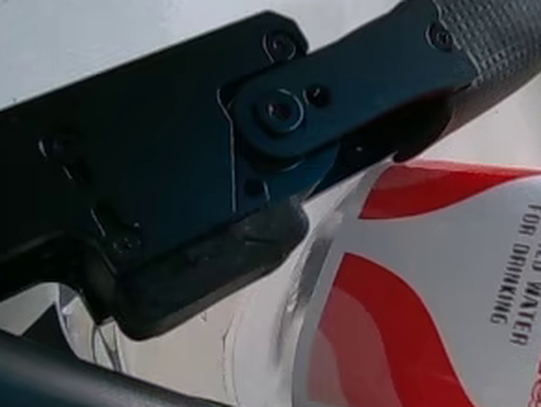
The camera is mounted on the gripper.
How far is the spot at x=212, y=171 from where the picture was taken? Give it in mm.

approx. 81 millimeters

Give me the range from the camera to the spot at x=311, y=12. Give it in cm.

approx. 20.6 centimeters

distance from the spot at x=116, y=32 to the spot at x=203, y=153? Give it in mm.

approx. 85 millimeters

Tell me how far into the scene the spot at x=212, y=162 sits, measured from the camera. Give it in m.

approx. 0.081 meters

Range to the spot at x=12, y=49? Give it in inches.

approx. 5.5 inches

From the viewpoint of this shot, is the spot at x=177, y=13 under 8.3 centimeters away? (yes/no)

no

